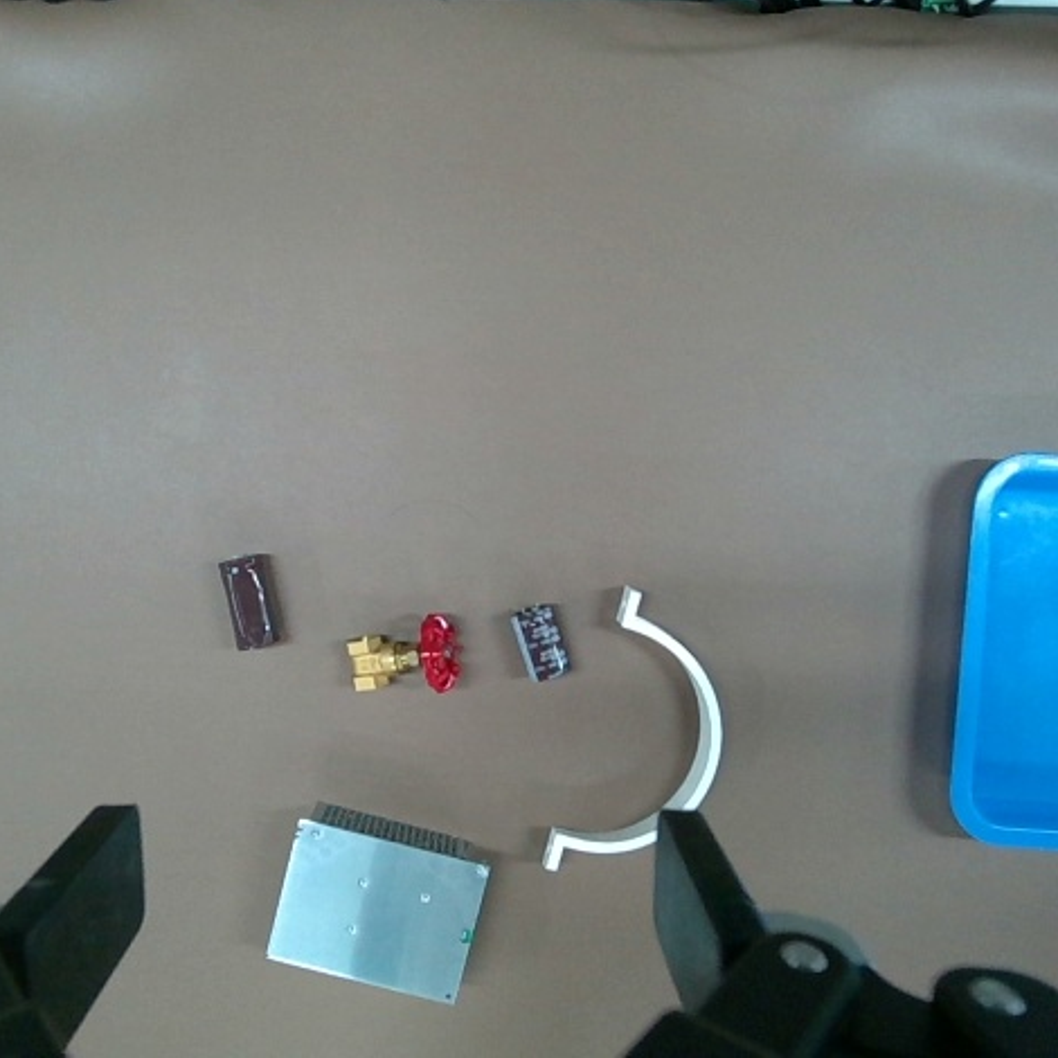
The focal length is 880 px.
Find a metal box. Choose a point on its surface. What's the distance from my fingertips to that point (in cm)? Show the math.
Where the fingertips would meet: pixel (398, 857), depth: about 16.4 cm
Metal box: pixel (383, 894), depth: about 57.3 cm
Ahead = object depth - fingertip depth = 57.3 - 16.4 = 40.9 cm
Right of the fingertips: about -3.5 cm
Down from the fingertips: about 18.0 cm
Distance = sqrt(ahead^2 + right^2 + down^2) = sqrt(40.9^2 + (-3.5)^2 + 18.0^2) = 44.8 cm
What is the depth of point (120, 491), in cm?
60.6
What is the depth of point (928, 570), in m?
0.60
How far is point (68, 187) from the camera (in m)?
0.60
